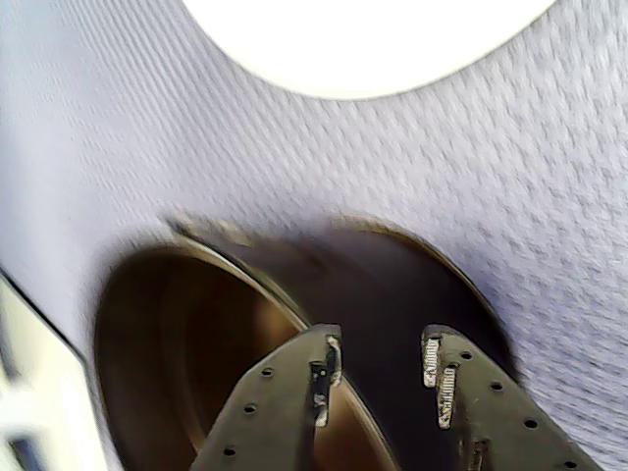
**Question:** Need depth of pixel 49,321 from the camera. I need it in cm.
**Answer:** 40.6 cm

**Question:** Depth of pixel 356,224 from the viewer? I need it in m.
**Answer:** 0.208 m

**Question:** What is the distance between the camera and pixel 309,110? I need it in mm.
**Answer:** 204 mm

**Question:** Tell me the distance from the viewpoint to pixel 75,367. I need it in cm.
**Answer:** 39.5 cm

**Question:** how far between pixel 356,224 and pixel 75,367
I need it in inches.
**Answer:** 13.0 in

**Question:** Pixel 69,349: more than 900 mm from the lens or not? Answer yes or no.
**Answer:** no

